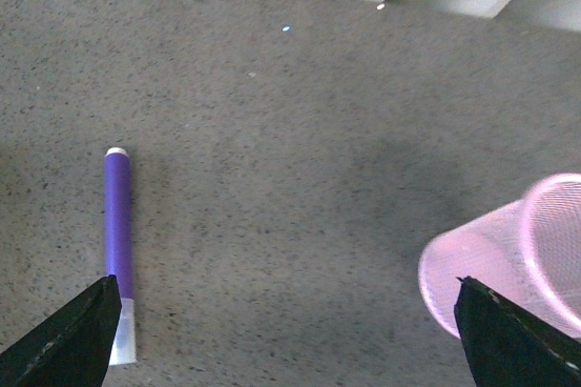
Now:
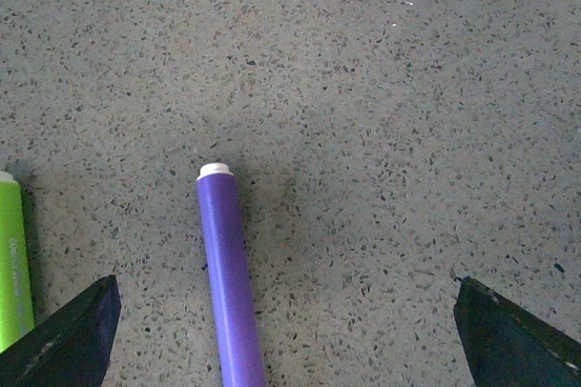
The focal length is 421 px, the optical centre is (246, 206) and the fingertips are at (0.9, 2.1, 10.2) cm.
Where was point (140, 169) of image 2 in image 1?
[68, 149]
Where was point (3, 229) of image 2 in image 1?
out of view
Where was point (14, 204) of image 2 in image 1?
out of view
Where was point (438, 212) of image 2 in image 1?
[254, 194]
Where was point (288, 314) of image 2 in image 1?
[153, 244]
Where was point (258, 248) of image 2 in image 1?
[139, 203]
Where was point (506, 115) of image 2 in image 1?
[301, 144]
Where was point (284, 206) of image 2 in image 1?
[159, 181]
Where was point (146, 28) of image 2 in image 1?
[84, 66]
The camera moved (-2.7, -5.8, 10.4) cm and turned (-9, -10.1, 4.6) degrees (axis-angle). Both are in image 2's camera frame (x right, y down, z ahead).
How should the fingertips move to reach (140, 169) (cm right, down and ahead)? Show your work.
Same point in image 1: (68, 149)
Lens distortion: small
With the camera's turn undone = (68, 149) rotated by (9, 10.1, -4.6) degrees = (140, 96)
Disparity in y = 96 - 169 = -73 px
Pixels from centre = 96 - 206 = -110 px
Depth = (focal length · move down - pixels from centre · move ahead) / disparity = (421 · (-5.8) - (-110) · 10.4) / (-73) = (-2441.8 - (-1144)) / (-73) = -1297.8 / (-73) = 17.8 cm
Right of the camera = (x - centre x) · depth / focal length = (140 - 246) · 17.8 / 421 = -4.5 cm
Down from the camera = (y - centre y) · depth / focal length = (169 - 206) · 17.8 / 421 = -1.6 cm
From the fingertips = (right, down, depth) - fingertips = (-4.5, -1.6, 17.8) - (0.9, 2.1, 10.2) = (-5.4, -3.7, 7.6) cm
Between the fingers? no
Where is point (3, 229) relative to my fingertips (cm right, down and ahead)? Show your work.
Same point in image 1: out of view, so can't triangulate
Depth by eye ≈ 16.3 cm
Right of the camera = (x - centre x) · depth / focal length = (3 - 246) · 16.3 / 421 = -9.4 cm
Down from the camera = (y - centre y) · depth / focal length = (229 - 206) · 16.3 / 421 = 0.9 cm
From the fingertips = (right, down, depth) - fingertips = (-9.4, 0.9, 16.3) - (0.9, 2.1, 10.2) = (-10.3, -1.2, 6.1) cm
Between the fingers? no
